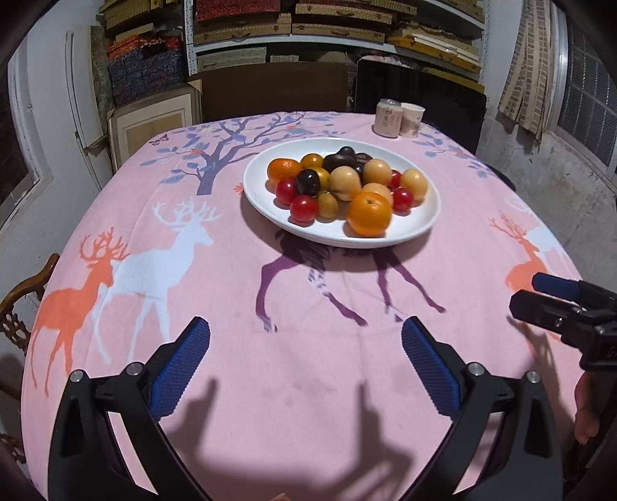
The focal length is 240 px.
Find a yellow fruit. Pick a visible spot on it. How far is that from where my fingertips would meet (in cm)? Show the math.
Where the fingertips would meet: at (304, 315), depth ≈ 13.1 cm
Yellow fruit: at (346, 185), depth ≈ 24.1 cm
Ahead = object depth - fingertip depth = 24.1 - 13.1 = 11.0 cm
Right of the fingertips ≈ 4.4 cm
Down from the fingertips ≈ -10.8 cm
Distance = sqrt(ahead^2 + right^2 + down^2) = sqrt(11.0^2 + 4.4^2 + (-10.8)^2) = 16.0 cm
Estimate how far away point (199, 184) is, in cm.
33.0
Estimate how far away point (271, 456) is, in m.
0.115
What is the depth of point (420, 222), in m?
0.255
